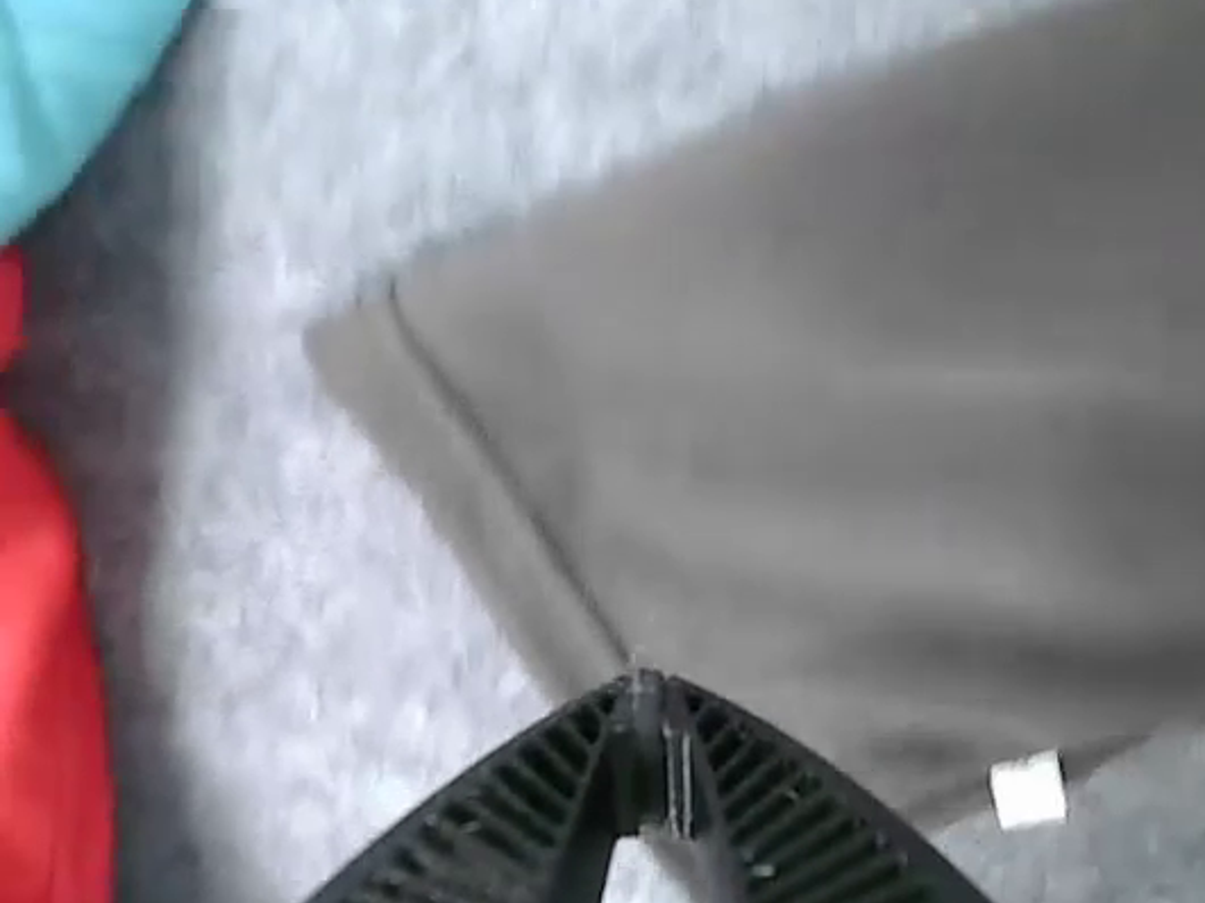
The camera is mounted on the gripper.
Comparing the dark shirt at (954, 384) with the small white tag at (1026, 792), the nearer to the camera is the dark shirt.
